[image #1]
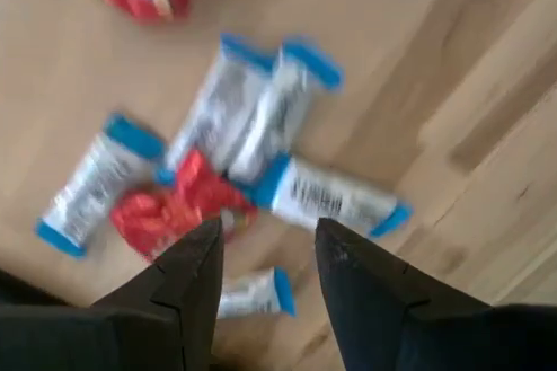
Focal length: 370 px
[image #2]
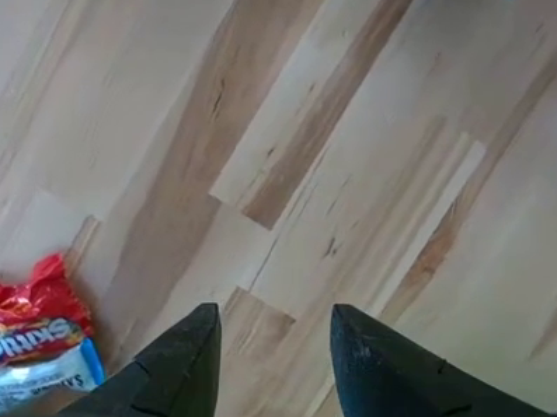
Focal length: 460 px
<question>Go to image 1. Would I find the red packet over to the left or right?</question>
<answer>Left.</answer>
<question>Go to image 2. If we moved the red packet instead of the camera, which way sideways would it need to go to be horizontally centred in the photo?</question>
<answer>Right.</answer>
